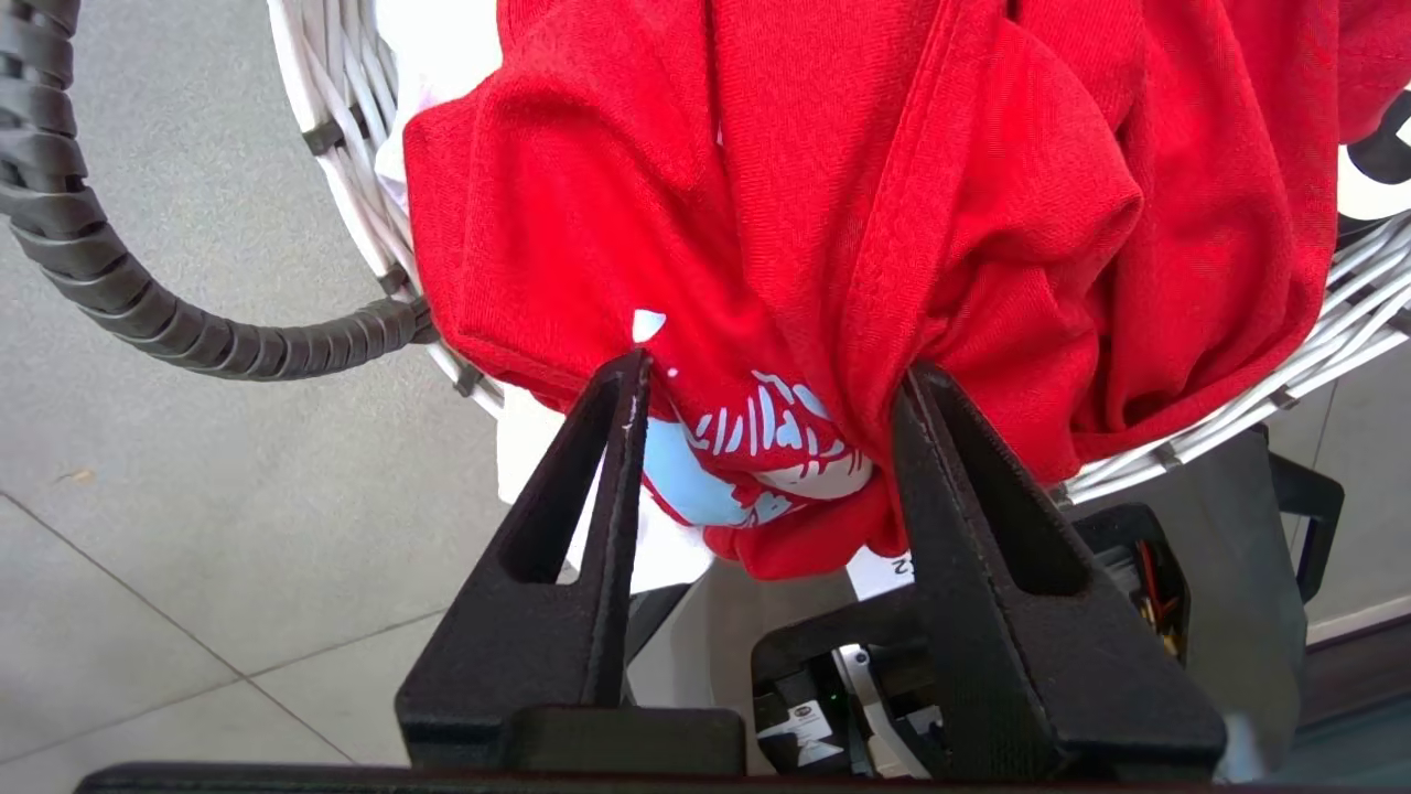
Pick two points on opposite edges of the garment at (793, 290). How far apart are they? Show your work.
Real size ~ 19.8 cm
Edge pixels: (423, 290), (1324, 290)
Apparent size = 1324 - 423 = 901 px
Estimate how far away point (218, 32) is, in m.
0.43
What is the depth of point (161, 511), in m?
0.59
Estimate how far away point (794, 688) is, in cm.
56.9
